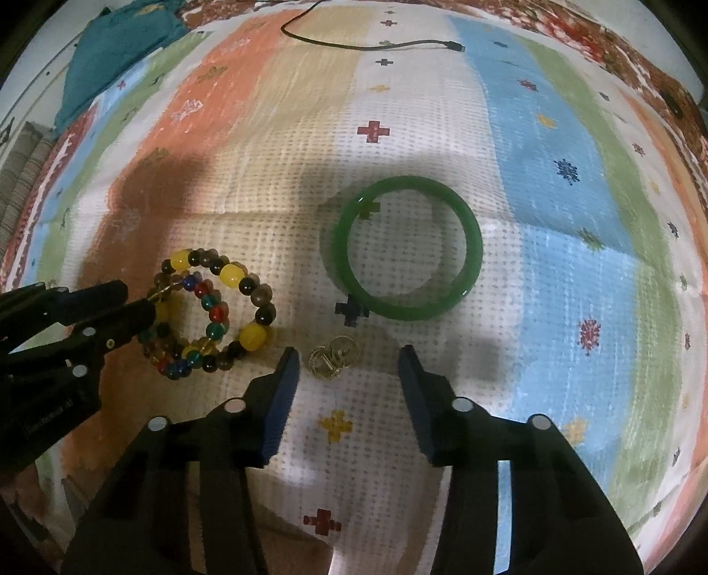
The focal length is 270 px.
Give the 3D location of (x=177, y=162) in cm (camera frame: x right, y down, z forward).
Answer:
(-14.1, -10.2, 16.6)

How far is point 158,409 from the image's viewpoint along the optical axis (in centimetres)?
12.0

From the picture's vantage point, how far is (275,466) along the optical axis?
0.364 ft

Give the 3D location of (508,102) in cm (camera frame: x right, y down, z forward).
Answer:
(13.0, -15.7, 16.0)

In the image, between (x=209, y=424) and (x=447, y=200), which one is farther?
(x=447, y=200)

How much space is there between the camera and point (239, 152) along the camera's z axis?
16.1 centimetres

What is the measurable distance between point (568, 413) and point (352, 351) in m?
0.127

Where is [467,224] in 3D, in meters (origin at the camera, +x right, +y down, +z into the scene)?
(0.058, -0.033, 0.128)

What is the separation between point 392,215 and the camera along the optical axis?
0.138 meters

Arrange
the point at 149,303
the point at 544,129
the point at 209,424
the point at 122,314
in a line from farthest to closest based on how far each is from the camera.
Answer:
the point at 544,129 > the point at 149,303 > the point at 122,314 > the point at 209,424

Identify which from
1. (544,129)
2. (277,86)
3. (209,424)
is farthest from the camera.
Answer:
(277,86)

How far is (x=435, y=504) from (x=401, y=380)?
7.0 cm

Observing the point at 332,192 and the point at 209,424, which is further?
the point at 332,192

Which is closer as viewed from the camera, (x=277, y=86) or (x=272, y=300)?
(x=272, y=300)

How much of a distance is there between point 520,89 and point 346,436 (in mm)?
307

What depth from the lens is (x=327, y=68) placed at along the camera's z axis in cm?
18.3

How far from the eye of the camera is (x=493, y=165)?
0.467ft

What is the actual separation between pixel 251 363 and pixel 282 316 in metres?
0.029

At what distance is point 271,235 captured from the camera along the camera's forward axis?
0.142 m

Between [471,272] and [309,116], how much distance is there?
15.0 centimetres

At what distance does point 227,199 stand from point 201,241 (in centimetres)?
3.1

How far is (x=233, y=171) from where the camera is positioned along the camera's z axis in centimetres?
15.7

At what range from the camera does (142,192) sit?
0.162m
